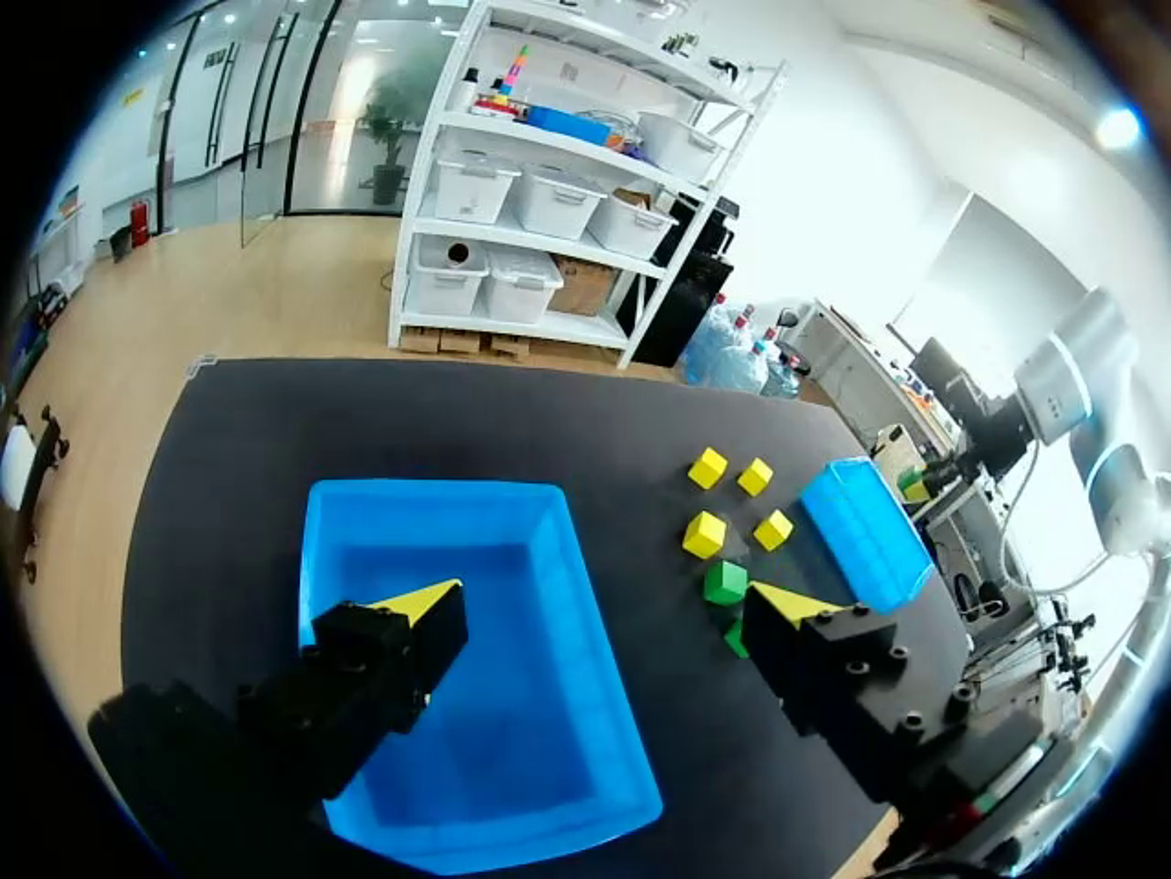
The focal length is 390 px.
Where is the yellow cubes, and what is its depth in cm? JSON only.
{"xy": [705, 535], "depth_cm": 34.5}
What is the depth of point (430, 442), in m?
0.327
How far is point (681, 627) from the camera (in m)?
0.301
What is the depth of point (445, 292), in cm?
131.3
